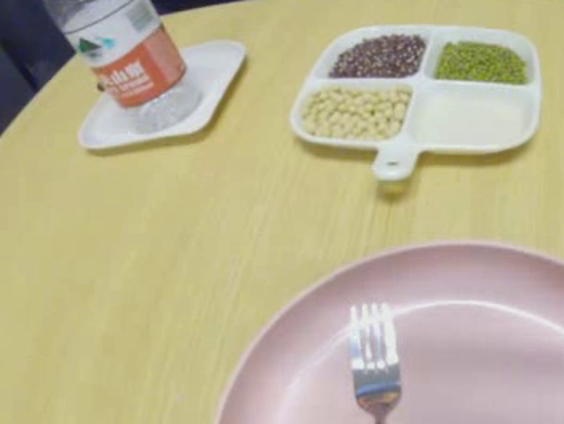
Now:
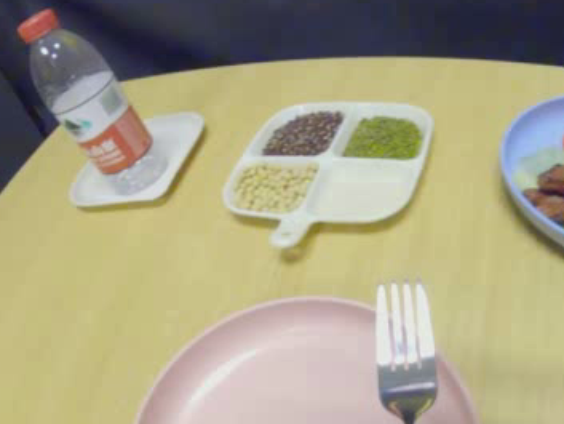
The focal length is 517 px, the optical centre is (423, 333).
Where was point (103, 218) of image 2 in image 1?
[122, 161]
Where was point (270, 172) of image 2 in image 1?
[348, 95]
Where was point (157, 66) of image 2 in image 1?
[176, 3]
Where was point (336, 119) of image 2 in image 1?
[416, 42]
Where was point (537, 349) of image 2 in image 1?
out of view
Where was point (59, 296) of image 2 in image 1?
[76, 256]
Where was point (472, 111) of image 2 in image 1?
out of view
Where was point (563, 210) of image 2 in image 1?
out of view
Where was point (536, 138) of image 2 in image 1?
out of view
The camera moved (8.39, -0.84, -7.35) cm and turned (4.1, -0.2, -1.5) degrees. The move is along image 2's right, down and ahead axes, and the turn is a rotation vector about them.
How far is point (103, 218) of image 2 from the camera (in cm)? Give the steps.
In image 1: (122, 161)
Lens distortion: too large to triangulate
Depth ~ 41.4 cm
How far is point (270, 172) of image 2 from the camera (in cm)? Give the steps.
In image 1: (348, 95)
Lens distortion: too large to triangulate
Depth ~ 39.7 cm
